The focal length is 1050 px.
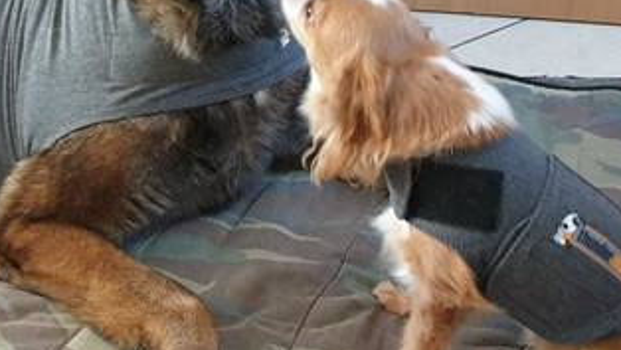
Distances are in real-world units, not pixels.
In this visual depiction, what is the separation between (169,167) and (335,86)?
1.40 feet

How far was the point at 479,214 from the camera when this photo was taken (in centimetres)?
132

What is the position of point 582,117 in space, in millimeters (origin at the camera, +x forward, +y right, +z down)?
(2121, 525, -113)

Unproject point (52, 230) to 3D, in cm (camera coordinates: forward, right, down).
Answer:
(160, -40, 9)

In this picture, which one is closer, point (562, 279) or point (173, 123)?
point (562, 279)

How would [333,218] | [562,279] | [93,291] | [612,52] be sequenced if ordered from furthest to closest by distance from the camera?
[612,52] → [333,218] → [93,291] → [562,279]

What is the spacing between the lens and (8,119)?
5.59 ft

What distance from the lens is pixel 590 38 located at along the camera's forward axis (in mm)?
2618

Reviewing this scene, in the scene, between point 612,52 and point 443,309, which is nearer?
point 443,309

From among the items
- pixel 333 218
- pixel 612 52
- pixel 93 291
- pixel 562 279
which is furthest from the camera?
pixel 612 52

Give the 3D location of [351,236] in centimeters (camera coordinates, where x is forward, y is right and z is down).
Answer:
(181, 7, 10)

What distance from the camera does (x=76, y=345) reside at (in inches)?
59.6

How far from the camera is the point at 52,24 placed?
1.66 metres

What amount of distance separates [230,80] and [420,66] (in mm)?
423

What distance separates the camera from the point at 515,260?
51.6 inches

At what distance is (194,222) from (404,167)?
58 cm

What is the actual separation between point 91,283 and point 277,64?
1.55 ft

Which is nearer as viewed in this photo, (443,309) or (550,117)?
(443,309)

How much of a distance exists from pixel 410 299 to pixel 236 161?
1.24ft

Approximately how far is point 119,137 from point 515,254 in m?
0.64

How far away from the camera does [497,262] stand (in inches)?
52.0

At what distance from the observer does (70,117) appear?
5.30 feet

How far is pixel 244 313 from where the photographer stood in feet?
5.36
